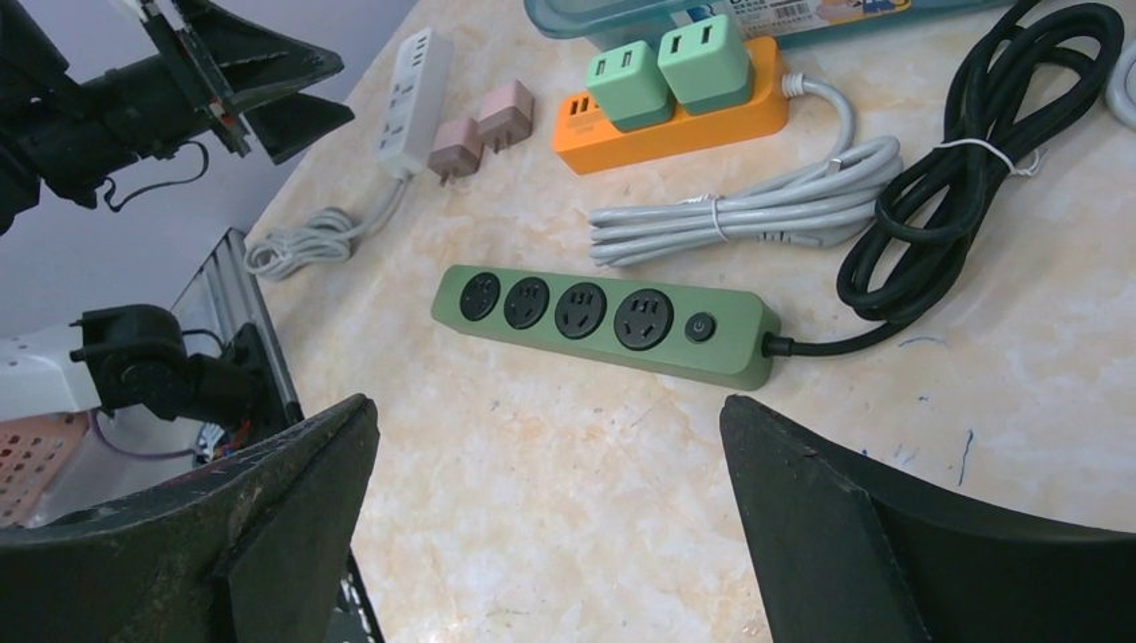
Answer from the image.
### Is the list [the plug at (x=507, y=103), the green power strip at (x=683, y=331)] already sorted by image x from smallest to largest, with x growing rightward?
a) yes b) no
a

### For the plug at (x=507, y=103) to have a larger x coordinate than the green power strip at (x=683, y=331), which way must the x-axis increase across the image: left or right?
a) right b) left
b

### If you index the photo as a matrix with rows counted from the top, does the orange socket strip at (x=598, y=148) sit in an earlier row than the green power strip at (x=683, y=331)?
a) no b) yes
b

